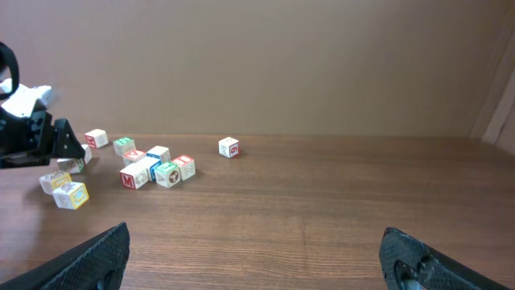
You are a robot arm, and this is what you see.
Question: Is the yellow-sided cube @ <54, 180> horizontally offset to the right of the gripper? Yes or no?
Answer: No.

Question: As pictured, are the gripper fingers to the right or the left of the red drawing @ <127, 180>?
Answer: Right.

Question: Could you work out how the yellow-sided cube @ <54, 180> must move to reach the pale wooden cube @ <70, 193>, in terms of the camera's left/right, up/down and forward/back?
Answer: 1.9 in right, then 0.6 in down, then 1.2 in back.

